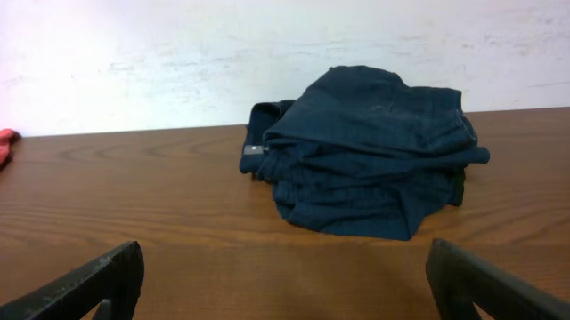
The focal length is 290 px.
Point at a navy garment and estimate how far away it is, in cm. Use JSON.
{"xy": [362, 149], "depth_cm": 34.0}
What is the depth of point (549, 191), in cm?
35.1
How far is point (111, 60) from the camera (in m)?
0.595
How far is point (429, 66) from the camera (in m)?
0.536
